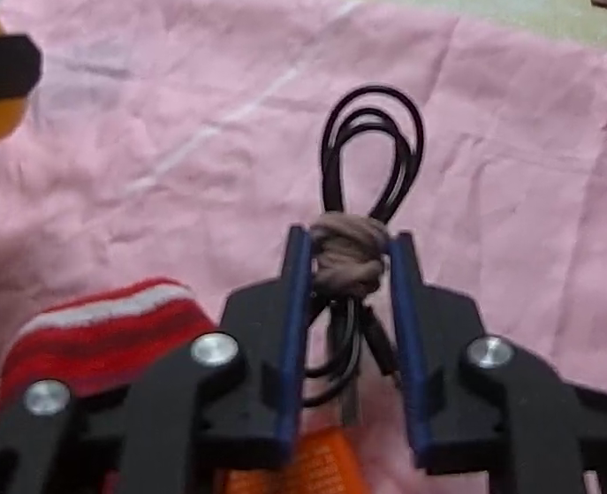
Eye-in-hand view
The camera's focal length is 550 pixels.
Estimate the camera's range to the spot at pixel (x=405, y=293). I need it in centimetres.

Roughly 10.2 cm.

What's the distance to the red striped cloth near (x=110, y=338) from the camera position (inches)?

About 5.3 in.

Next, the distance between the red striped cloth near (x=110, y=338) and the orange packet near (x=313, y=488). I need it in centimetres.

Estimated: 6.2 cm.

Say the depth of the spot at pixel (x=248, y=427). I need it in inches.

The spot at pixel (x=248, y=427) sits about 3.1 in away.

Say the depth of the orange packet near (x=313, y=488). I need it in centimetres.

Approximately 11.1 cm.

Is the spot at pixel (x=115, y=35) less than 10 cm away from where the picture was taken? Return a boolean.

False

